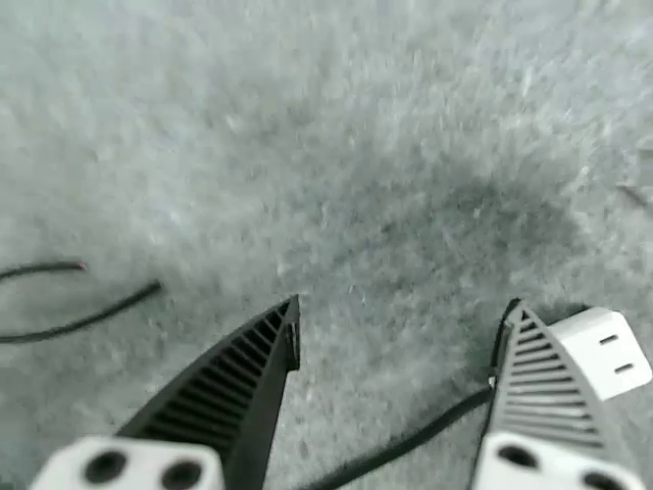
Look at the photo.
The distance between the lens and the spot at <378, 99> is 0.215 meters.
In camera coordinates, the spot at <505, 374> has a depth of 0.094 meters.
The spot at <183, 289> has a depth from the camera of 0.228 meters.
From the viewpoint of this photo, the spot at <587, 154> is 0.198 meters away.
Ranking the spot at <192, 163> and the spot at <633, 256> by depth, the farther comes out as the spot at <192, 163>.
The z-distance from the camera to the spot at <203, 153> is 0.228 meters.
